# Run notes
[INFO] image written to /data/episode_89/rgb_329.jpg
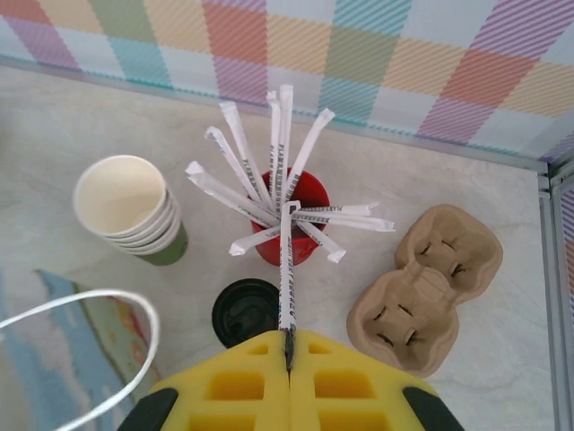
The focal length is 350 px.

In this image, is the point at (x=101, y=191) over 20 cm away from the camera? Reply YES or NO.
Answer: YES
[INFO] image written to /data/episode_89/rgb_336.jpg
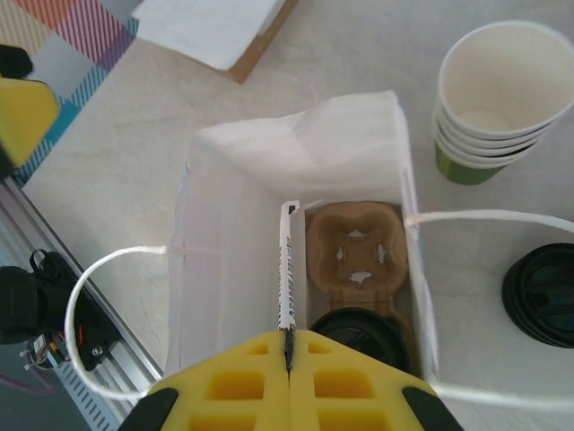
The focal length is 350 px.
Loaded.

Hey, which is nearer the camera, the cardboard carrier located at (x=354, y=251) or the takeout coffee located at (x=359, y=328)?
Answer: the takeout coffee
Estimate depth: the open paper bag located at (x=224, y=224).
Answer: 24.5 cm
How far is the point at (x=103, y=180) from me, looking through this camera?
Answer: 57.0 cm
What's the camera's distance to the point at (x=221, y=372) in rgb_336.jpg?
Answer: 7.0 cm
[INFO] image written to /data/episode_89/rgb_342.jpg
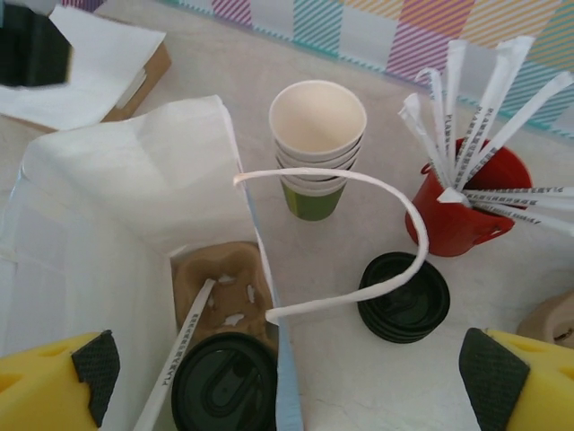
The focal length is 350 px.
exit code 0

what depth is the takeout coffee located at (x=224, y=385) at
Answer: 26.8 cm
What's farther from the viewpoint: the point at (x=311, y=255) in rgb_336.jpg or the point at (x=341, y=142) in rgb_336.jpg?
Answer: the point at (x=311, y=255) in rgb_336.jpg
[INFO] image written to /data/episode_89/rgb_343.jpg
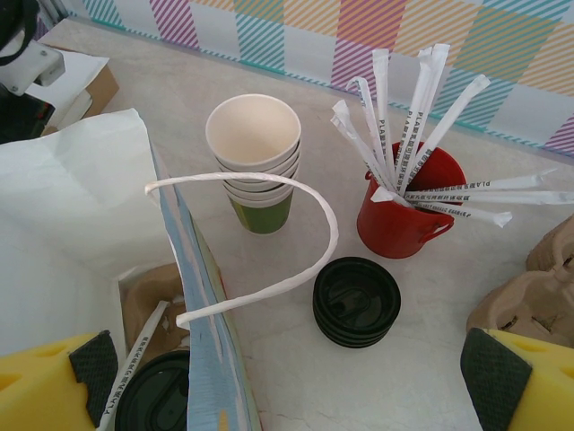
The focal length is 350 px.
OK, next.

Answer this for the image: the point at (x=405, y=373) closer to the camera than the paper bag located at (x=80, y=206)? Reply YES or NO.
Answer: NO
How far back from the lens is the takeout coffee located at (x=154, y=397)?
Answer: 25.9 cm
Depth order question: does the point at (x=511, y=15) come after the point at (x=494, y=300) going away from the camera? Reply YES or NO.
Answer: YES
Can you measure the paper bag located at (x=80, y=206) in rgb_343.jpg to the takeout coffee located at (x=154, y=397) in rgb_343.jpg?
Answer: 15.1 cm
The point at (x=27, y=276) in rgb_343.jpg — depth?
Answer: 24.8 cm
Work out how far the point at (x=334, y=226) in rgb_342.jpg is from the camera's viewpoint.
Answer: 45.9 cm
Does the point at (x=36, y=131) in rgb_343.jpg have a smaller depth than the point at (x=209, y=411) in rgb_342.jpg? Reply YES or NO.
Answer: NO
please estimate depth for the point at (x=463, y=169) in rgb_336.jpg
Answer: 32.7 cm
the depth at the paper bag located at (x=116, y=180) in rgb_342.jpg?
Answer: 24.8 cm
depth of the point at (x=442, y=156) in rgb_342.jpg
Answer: 35.7 cm
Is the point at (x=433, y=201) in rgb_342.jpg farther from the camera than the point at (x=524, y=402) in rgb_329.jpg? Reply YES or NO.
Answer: NO
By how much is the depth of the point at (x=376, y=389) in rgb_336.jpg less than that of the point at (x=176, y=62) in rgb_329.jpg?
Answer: 51.2 cm
